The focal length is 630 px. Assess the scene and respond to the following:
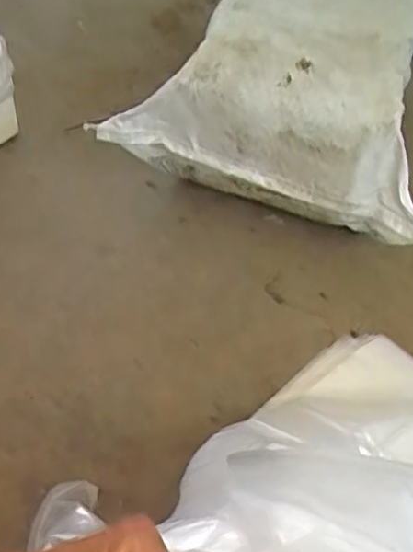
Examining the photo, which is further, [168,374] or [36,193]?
[36,193]

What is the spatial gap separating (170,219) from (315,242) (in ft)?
0.781

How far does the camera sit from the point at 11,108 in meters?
1.078

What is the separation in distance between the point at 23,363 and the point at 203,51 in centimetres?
50.1

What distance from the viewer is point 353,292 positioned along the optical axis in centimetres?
94.4

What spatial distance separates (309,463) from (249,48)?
0.629 metres

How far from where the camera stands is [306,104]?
87.4 centimetres

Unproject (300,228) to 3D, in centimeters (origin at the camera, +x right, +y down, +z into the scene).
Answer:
(15.5, -7.8, 104.1)

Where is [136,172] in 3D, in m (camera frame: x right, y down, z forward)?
(-0.115, -0.171, 1.059)

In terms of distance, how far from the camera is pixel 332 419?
0.759 meters

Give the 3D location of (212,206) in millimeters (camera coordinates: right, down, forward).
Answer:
(11, -116, 1062)

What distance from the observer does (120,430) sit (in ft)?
2.529

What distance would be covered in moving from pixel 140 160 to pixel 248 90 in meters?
0.240

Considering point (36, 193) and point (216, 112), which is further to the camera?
point (36, 193)

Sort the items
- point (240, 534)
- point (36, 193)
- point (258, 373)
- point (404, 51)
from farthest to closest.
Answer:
point (36, 193) → point (404, 51) → point (258, 373) → point (240, 534)

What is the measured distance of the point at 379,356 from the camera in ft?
2.795

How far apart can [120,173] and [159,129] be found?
0.122m

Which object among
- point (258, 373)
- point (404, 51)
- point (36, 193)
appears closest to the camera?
point (258, 373)

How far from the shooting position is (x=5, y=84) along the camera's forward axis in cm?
103.5

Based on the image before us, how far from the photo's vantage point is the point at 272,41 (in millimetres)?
913

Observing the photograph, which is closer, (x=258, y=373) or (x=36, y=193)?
(x=258, y=373)

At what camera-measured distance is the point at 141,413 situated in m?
0.791

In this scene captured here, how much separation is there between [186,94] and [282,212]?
0.259 metres
